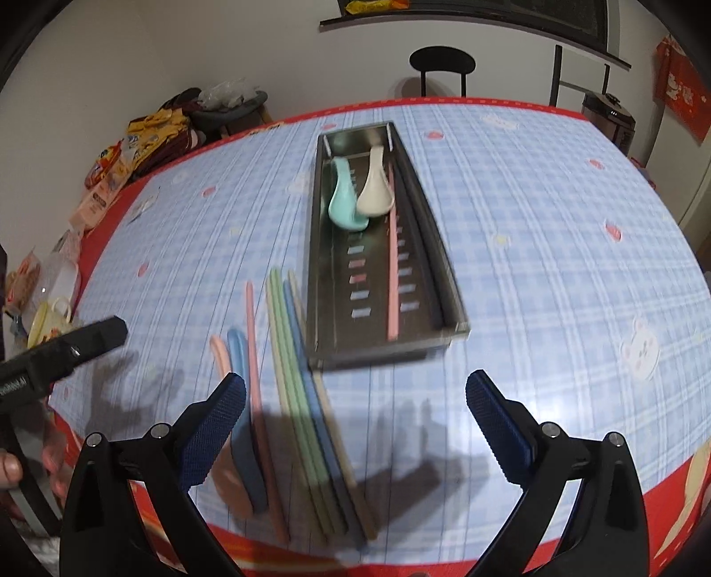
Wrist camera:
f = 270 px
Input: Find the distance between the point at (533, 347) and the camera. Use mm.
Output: 166 mm
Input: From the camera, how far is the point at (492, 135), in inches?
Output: 12 in
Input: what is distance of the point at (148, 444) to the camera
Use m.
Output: 0.05 m
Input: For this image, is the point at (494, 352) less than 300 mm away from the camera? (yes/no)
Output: Yes
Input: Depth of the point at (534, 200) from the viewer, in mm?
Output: 235 mm
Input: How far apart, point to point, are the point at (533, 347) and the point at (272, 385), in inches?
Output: 8 in
